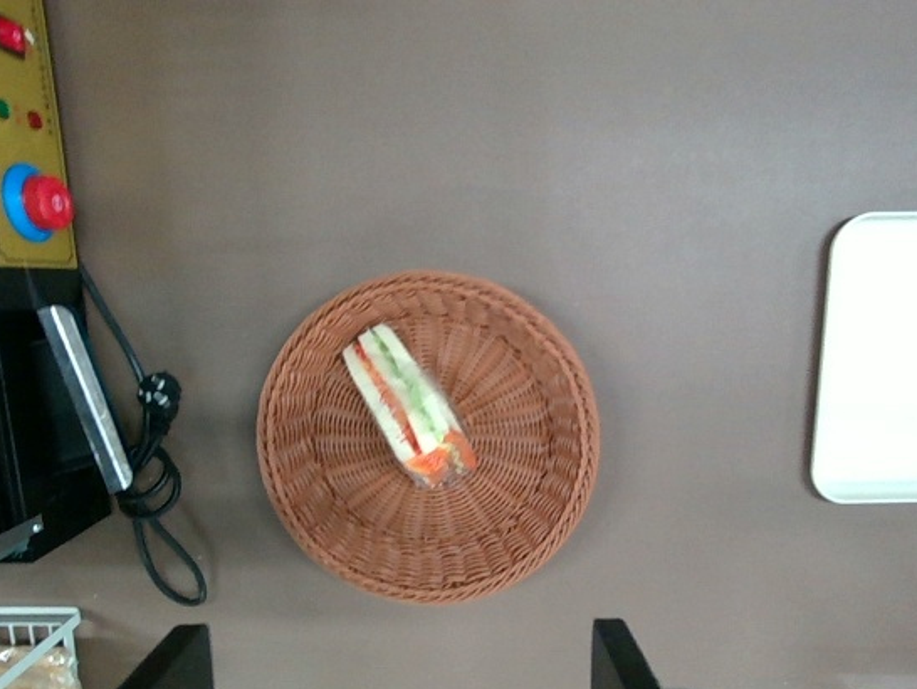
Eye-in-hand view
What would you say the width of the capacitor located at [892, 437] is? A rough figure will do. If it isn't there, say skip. skip
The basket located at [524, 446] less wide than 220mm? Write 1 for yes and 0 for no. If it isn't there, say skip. 0
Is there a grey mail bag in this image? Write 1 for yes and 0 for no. 0
